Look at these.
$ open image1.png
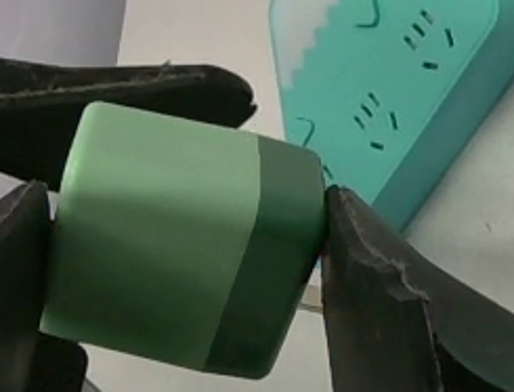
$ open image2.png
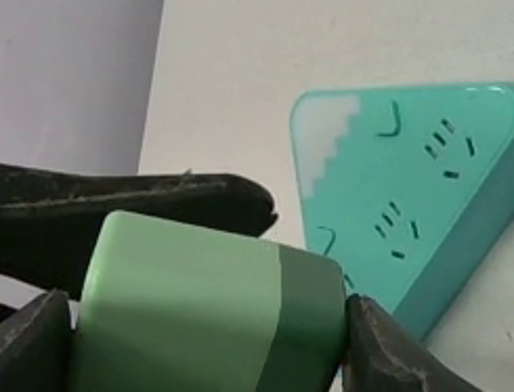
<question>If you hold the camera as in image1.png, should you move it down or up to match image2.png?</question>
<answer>up</answer>
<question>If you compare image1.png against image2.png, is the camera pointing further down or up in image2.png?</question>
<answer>up</answer>
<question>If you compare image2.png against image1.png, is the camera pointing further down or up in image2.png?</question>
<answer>up</answer>
